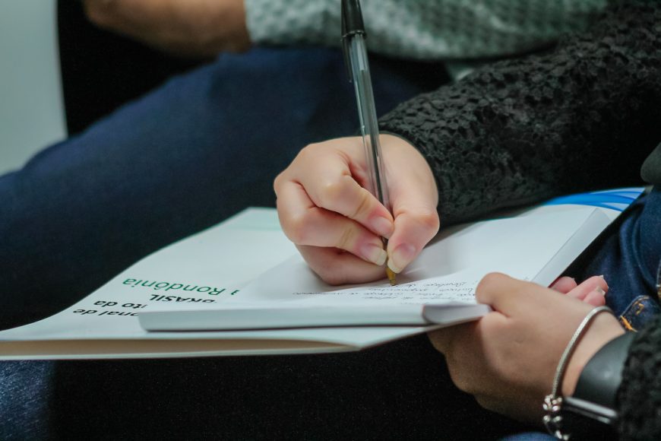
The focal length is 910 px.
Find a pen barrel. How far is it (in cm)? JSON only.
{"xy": [368, 121], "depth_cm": 45.3}
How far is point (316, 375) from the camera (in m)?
0.439
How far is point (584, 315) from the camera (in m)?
0.382
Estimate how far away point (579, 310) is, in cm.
38.4
